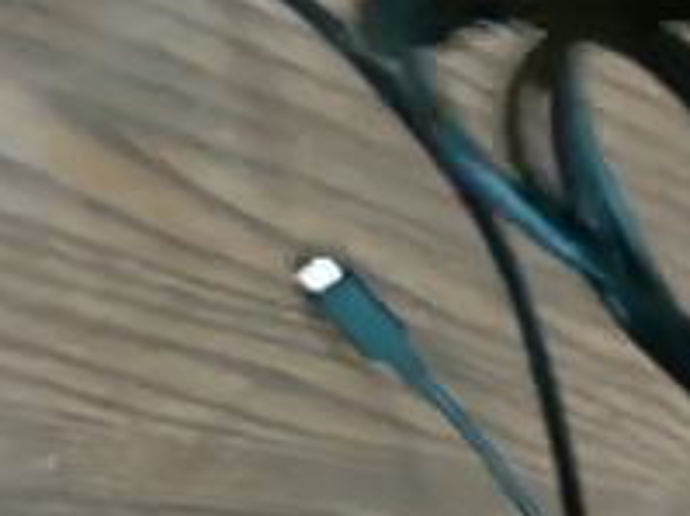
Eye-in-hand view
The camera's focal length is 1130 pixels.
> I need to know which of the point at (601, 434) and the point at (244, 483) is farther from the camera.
The point at (601, 434).
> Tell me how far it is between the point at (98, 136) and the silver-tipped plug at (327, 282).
0.071 m.
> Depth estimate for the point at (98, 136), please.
0.221 m.
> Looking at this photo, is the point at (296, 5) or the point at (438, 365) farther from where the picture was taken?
The point at (438, 365).
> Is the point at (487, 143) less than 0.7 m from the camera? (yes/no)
Yes.
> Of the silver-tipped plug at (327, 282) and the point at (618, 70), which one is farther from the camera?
The point at (618, 70).
